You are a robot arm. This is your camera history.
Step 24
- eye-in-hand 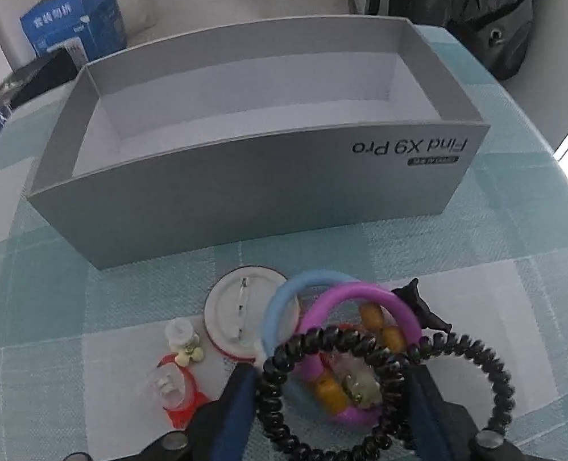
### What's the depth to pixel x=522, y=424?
The depth is 10.7 centimeters.

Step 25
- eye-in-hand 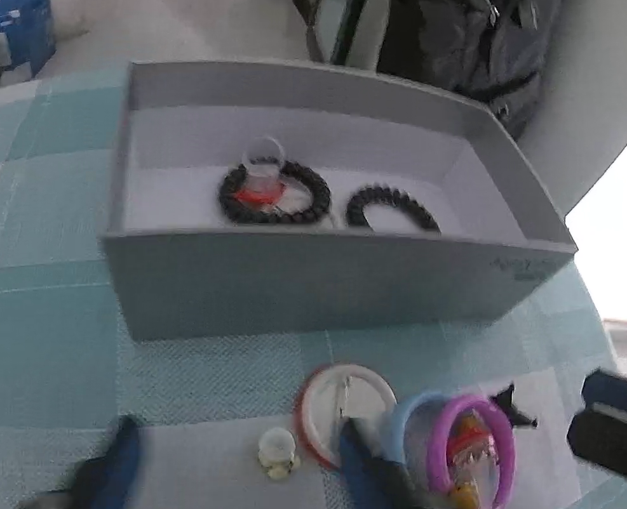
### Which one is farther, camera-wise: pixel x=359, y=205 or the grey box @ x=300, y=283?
Pixel x=359, y=205 is deeper.

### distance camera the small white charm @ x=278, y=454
Approximately 11.5 centimeters.

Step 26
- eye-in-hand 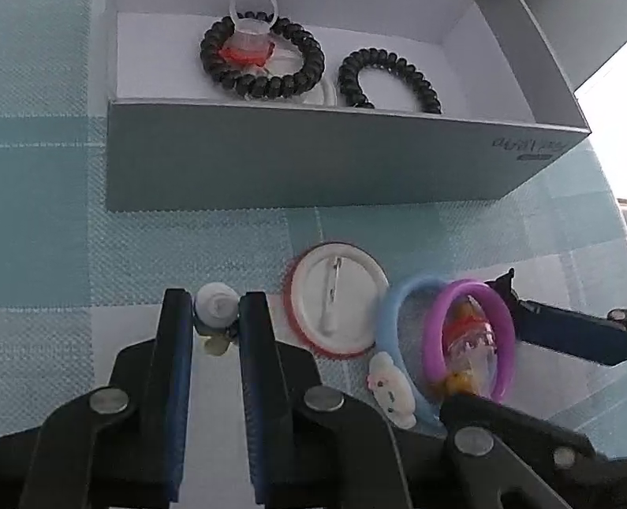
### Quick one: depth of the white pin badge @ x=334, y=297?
17.1 centimeters from the camera.

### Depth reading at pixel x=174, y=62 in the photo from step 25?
Somewhere near 14.1 centimeters.

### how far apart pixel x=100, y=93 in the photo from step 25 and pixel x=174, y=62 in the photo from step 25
It comes to 11.3 centimeters.

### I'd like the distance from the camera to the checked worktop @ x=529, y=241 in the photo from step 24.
Approximately 15.4 centimeters.

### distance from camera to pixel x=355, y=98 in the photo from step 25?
Pixel x=355, y=98 in the photo from step 25 sits about 17.9 centimeters away.

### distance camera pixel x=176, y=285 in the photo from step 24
That's 15.4 centimeters.

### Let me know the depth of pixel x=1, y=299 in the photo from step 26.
It's about 12.8 centimeters away.

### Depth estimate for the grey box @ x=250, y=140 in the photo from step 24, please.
About 11.2 centimeters.

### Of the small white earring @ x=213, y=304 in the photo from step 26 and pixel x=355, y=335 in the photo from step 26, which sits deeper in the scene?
Pixel x=355, y=335 in the photo from step 26, by depth.

